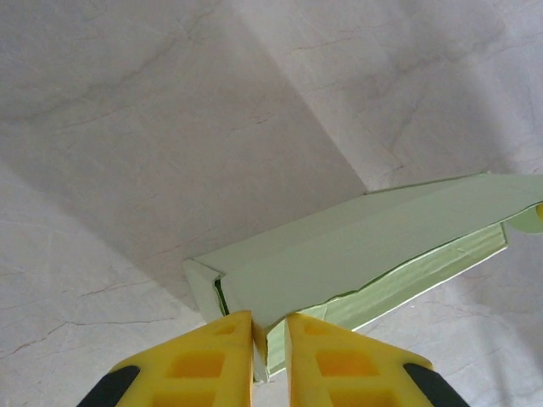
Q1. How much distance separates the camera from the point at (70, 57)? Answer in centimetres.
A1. Approx. 19.2 cm.

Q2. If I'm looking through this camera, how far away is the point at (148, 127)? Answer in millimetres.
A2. Approx. 207 mm.

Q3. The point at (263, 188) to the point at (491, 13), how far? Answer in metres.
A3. Approx. 0.302 m.

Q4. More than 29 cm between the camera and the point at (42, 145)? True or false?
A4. False.

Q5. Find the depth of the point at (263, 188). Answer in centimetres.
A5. Approx. 23.2 cm.

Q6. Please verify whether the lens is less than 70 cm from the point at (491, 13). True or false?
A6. True.

